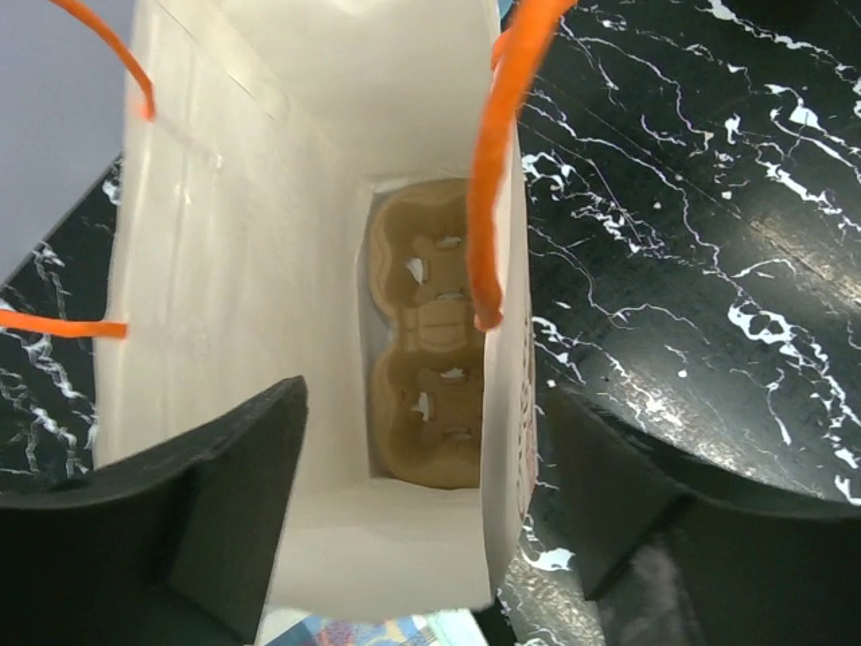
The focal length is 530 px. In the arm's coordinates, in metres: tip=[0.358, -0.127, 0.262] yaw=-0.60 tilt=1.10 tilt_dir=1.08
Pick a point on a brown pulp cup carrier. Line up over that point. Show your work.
Brown pulp cup carrier: pixel (428, 376)
Where the gripper would land: (499, 428)
Offset right in the image: about -0.050 m
Offset up in the image: about 0.037 m
Image right, in the arm's axes = (cos(yaw), sin(yaw)) = (cos(-0.60), sin(-0.60)) = (0.825, -0.565)
Image up, in the arm's axes = (-sin(yaw), cos(yaw)) = (0.565, 0.825)
Move = offset right * image right + offset up * image up = -0.050 * (0.825, -0.565) + 0.037 * (0.565, 0.825) = (-0.020, 0.059) m
Goal = tip + move = (0.358, -0.127) + (-0.020, 0.059) = (0.338, -0.068) m
Length of the move = sqrt((-0.020)^2 + 0.059^2) = 0.062 m
Lined up already (within 0.02 m)? 0.062 >= 0.02, so no
